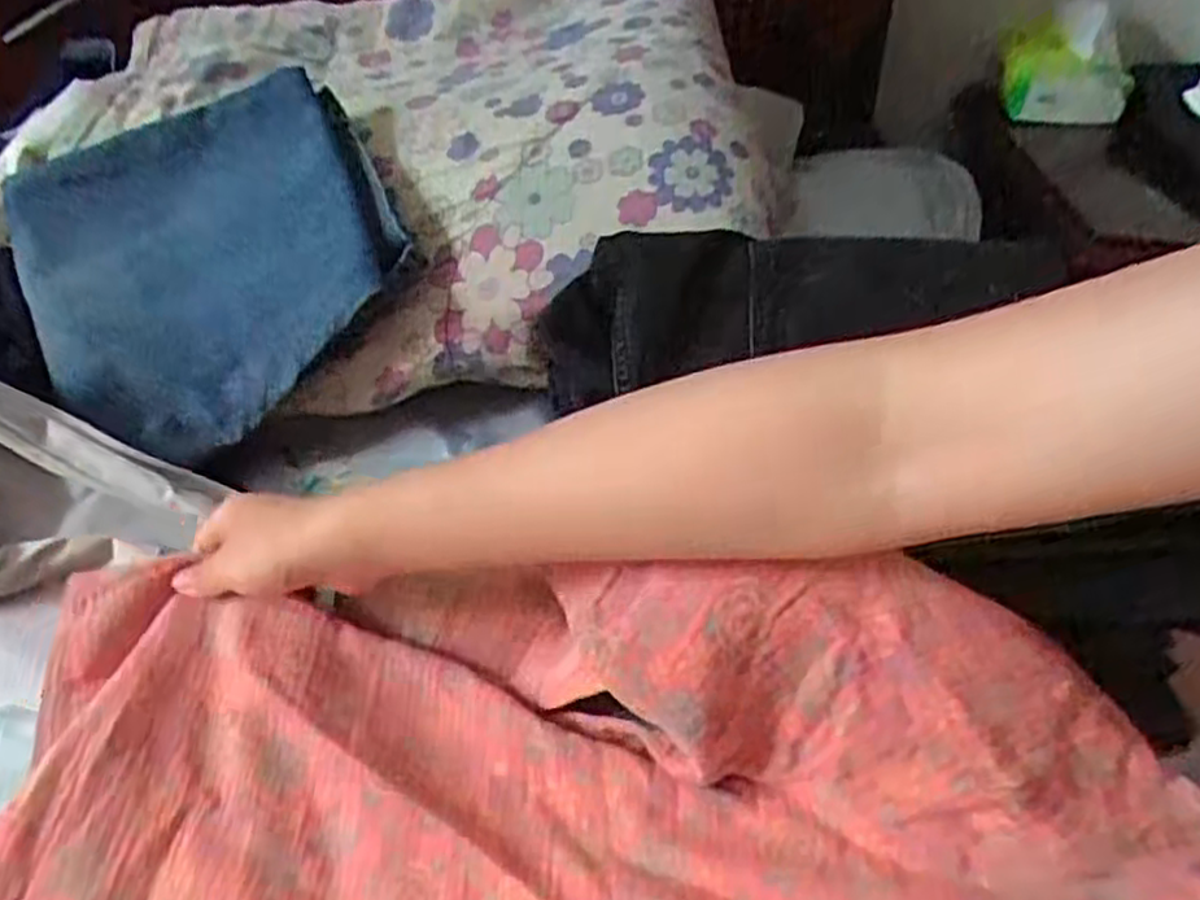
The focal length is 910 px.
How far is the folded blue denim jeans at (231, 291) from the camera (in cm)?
58.5
